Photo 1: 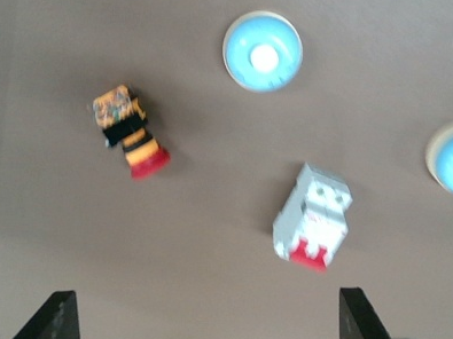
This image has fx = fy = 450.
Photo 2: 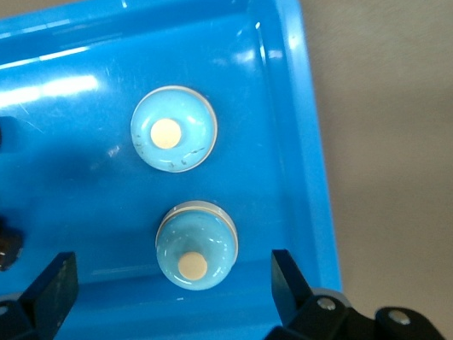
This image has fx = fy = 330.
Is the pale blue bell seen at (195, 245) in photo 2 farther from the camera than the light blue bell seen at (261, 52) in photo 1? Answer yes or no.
No.

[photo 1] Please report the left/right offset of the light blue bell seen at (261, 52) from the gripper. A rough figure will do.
Right 0.03 meters.

